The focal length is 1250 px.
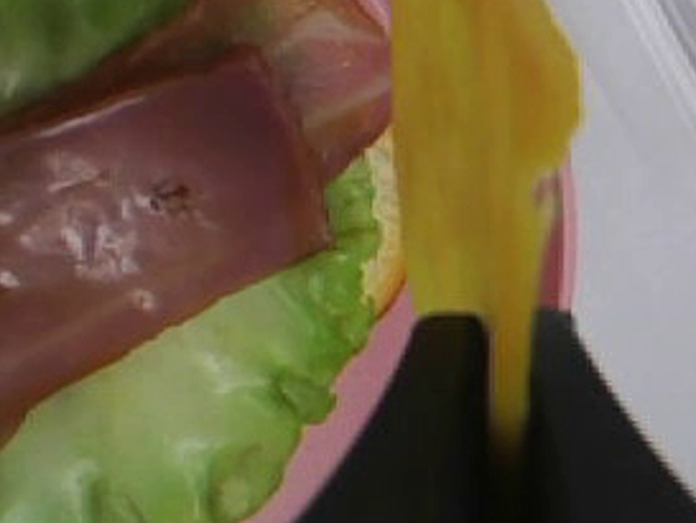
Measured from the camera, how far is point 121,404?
226mm

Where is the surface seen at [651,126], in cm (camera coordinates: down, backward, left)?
(-3.3, -30.4, -7.5)

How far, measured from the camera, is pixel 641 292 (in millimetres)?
308

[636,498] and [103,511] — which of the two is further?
[103,511]

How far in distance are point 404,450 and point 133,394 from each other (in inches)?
5.49

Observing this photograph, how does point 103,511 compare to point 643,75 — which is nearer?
point 103,511

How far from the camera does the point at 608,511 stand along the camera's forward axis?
0.084m

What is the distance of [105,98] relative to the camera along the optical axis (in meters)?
0.212

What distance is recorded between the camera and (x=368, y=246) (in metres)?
0.242

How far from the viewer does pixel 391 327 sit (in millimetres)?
267

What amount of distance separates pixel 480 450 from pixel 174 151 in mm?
127

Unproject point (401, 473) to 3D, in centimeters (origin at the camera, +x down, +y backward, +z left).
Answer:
(1.4, -9.1, -0.4)

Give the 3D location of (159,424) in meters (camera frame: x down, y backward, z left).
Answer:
(0.027, -0.230, 0.032)

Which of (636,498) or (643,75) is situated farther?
(643,75)

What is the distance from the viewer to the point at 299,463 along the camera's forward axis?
0.265m

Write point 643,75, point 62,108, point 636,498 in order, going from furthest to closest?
point 643,75 → point 62,108 → point 636,498

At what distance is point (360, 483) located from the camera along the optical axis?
0.090 metres

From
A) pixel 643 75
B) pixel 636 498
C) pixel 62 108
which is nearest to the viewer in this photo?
pixel 636 498

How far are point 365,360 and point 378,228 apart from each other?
0.035 m

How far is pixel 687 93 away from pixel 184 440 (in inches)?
6.03

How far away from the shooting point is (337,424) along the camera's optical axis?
0.876 ft

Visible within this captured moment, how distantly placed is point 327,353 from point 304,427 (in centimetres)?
2.8
